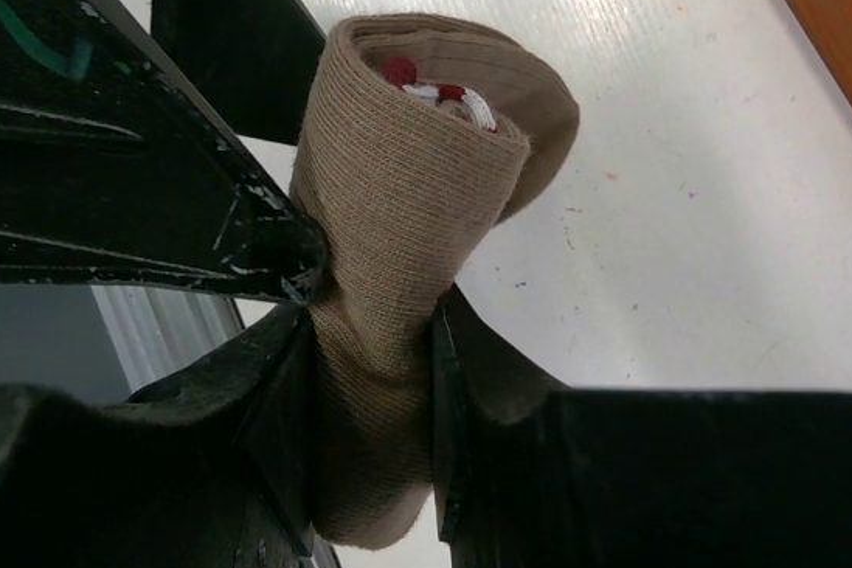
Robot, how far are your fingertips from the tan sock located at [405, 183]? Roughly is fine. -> The gap from the gripper tips to the tan sock located at [405, 183] is around 6 cm.
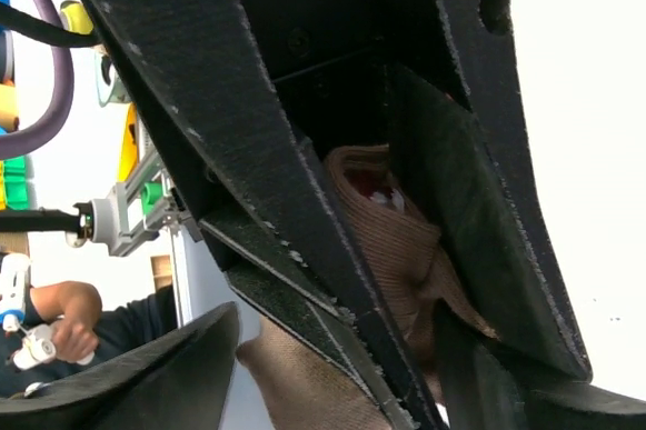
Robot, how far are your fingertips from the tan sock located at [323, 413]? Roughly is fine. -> The gap from the gripper tips to the tan sock located at [323, 413] is around 4 cm.
